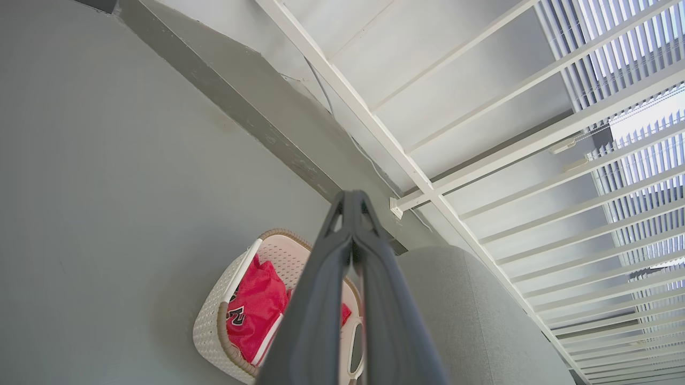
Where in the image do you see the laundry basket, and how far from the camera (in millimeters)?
(209, 326), 345 millimeters

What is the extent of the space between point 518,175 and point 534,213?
0.607 ft

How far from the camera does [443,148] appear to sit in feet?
3.555

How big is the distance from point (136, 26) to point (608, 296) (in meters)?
2.020

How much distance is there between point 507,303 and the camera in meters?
0.640

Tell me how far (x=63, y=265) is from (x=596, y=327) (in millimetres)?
2144

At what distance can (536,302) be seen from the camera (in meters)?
1.309

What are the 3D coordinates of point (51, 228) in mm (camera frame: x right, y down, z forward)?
(-399, 62, 336)

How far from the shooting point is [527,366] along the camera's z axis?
0.520 meters

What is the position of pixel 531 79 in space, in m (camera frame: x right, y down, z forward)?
(0.503, -0.276, 0.670)

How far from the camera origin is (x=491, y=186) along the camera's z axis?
42.78 inches

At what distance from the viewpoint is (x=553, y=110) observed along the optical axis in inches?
35.91

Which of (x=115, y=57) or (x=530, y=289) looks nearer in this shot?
(x=115, y=57)

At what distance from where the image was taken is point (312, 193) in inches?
31.48

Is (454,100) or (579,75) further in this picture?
(454,100)

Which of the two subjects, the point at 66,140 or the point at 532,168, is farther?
the point at 532,168

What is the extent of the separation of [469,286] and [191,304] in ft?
1.864

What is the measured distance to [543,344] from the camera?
0.640 metres
